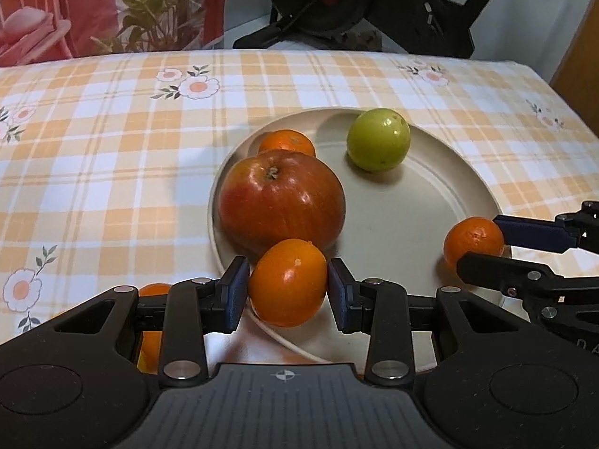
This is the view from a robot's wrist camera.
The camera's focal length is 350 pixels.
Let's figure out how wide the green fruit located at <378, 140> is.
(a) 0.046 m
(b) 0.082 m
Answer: a
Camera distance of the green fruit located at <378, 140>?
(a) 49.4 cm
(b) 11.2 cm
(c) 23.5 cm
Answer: c
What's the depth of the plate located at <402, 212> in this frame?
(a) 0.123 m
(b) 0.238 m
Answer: b
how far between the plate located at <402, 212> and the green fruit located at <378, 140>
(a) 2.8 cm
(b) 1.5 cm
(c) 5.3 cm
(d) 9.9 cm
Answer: c
